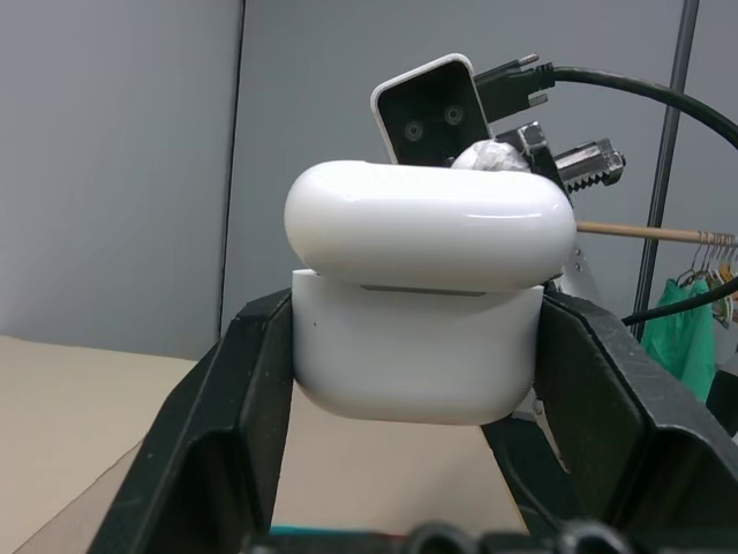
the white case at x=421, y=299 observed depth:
0.09 metres
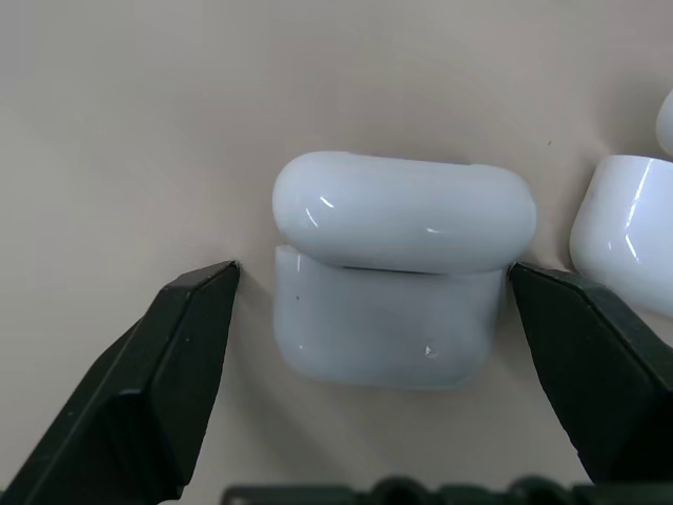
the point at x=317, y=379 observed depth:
0.09 metres
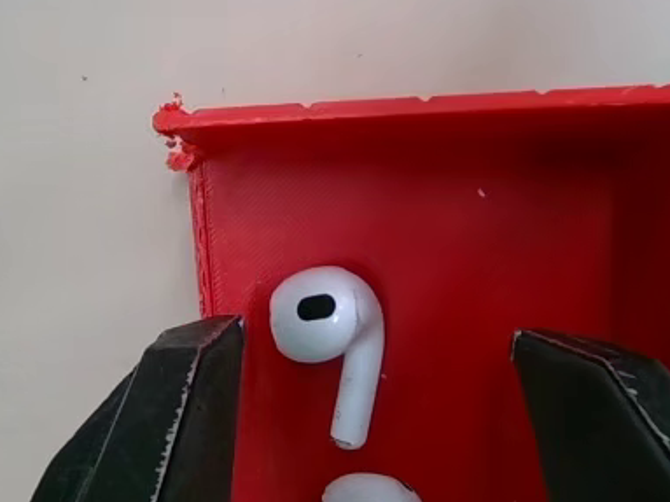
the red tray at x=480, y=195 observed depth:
0.11 metres
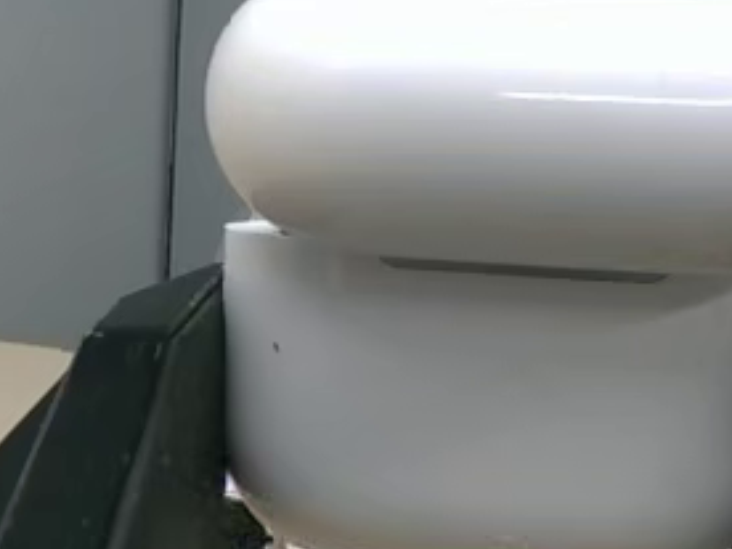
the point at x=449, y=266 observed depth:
0.08 metres
